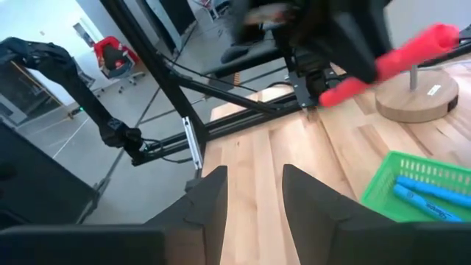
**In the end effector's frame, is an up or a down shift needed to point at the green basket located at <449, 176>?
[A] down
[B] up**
[A] down

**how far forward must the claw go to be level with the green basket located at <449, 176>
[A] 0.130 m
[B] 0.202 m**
[B] 0.202 m

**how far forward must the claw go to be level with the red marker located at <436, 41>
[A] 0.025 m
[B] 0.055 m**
[B] 0.055 m

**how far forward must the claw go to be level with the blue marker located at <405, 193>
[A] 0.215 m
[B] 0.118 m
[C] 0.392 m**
[A] 0.215 m

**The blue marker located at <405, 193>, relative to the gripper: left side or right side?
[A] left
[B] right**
[B] right

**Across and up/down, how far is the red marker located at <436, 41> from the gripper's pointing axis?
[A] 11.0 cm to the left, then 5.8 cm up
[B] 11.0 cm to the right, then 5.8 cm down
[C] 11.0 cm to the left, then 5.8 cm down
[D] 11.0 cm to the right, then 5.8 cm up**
[D] 11.0 cm to the right, then 5.8 cm up

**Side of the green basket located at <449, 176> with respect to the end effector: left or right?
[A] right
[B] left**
[A] right

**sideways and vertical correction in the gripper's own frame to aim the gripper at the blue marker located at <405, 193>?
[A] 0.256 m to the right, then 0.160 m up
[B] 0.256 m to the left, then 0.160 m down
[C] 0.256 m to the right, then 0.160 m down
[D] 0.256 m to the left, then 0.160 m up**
[C] 0.256 m to the right, then 0.160 m down

